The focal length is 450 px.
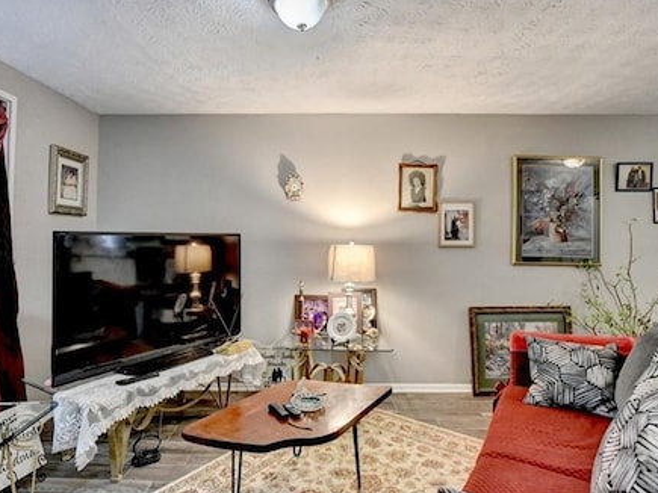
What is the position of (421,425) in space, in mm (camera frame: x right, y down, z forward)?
(646, 1254, 3180)

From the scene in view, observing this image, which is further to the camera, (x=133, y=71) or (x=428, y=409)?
(x=428, y=409)

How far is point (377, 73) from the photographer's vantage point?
9.68 feet

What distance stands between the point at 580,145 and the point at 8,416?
4433 mm

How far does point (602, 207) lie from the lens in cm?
393

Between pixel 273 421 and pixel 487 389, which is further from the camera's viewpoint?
pixel 487 389

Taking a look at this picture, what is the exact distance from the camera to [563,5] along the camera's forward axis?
209 cm

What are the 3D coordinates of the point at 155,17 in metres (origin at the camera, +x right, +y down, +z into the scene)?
(-0.88, -1.15, 2.24)

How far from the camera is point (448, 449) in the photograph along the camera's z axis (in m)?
2.81

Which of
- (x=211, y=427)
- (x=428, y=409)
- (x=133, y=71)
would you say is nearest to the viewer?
(x=211, y=427)

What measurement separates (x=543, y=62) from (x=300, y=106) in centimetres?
182

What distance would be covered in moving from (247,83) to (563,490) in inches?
114

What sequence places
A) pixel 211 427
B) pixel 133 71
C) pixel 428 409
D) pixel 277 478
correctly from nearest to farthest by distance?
1. pixel 211 427
2. pixel 277 478
3. pixel 133 71
4. pixel 428 409

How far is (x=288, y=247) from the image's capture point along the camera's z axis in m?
3.96

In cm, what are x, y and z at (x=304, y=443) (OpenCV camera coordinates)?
(-10, 83, 192)

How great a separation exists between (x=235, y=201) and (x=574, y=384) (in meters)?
2.87

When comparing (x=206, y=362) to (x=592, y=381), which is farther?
(x=206, y=362)

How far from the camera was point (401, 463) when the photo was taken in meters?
2.63

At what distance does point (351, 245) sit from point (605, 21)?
83.6 inches

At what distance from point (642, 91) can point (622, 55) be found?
0.85 m

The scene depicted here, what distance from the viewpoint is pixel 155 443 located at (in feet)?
9.70

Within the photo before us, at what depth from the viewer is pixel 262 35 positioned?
7.95ft

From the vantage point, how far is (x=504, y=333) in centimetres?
388
